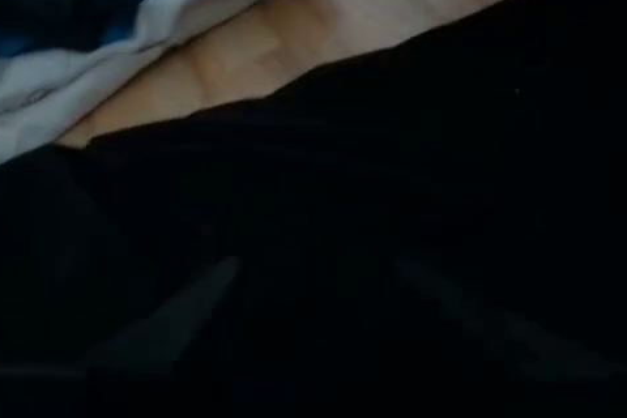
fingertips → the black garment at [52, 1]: 229 mm
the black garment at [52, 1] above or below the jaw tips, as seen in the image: above
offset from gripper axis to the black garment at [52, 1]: left by 137 mm; up by 77 mm
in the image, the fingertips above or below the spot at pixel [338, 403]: above
